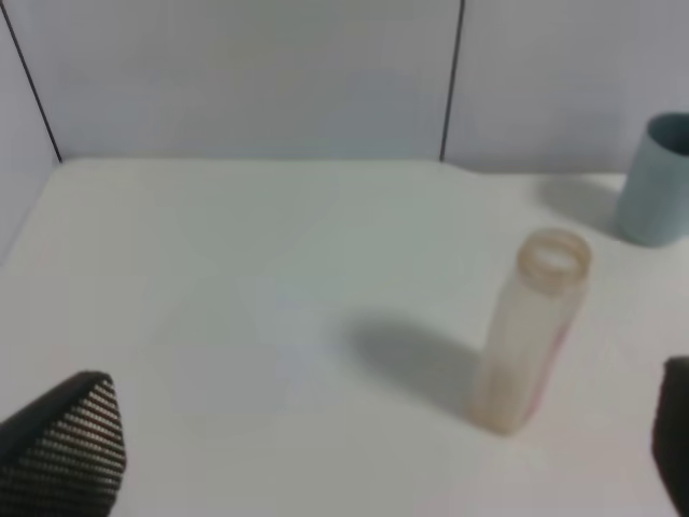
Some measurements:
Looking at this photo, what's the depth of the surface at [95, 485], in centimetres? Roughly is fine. Roughly 11 cm from the viewpoint.
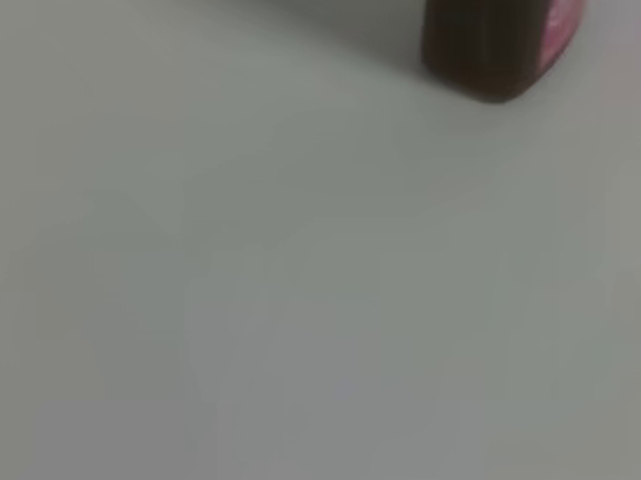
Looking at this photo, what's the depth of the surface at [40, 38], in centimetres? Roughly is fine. Roughly 42 cm from the viewpoint.
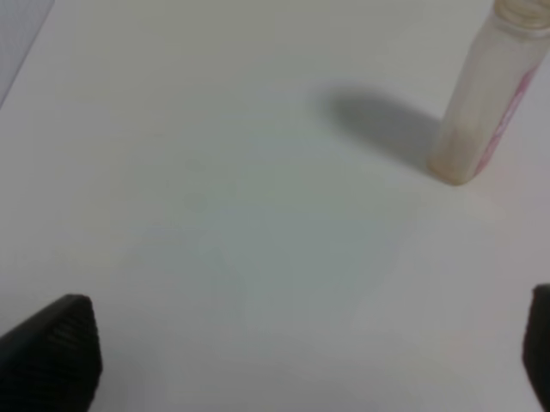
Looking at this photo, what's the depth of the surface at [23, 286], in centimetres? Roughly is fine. Roughly 33 cm from the viewpoint.
